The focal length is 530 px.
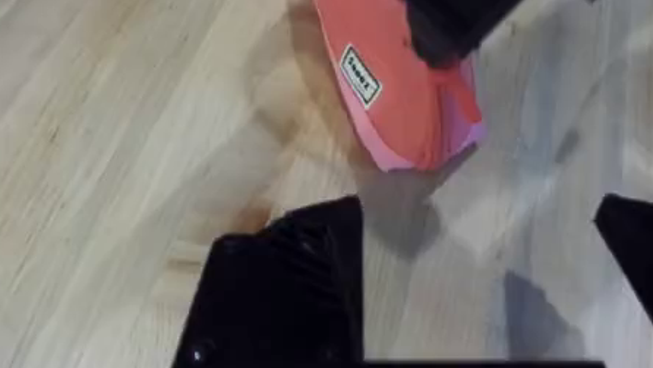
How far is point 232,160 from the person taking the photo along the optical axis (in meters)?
0.339

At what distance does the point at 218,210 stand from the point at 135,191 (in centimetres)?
5.2

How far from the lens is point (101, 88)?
0.360 metres

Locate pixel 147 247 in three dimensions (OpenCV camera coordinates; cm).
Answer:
(-10.2, 3.6, 31.3)

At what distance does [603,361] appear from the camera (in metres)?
0.291

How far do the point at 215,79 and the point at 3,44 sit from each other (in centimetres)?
14.6

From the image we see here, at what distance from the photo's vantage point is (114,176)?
333mm

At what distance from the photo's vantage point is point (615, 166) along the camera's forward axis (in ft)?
1.121

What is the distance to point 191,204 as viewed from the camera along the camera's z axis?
1.068 ft

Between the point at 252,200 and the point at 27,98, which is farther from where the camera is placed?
the point at 27,98

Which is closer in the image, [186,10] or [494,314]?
[494,314]

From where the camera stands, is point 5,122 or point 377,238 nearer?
point 377,238

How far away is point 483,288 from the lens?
306mm

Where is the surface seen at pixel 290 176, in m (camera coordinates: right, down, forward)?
(-0.022, -0.005, 0.334)

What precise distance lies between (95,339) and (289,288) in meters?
0.179

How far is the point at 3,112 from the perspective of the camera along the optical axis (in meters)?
0.351

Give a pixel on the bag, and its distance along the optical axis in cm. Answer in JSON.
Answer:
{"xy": [379, 65], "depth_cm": 30.2}

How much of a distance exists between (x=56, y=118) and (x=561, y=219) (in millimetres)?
325
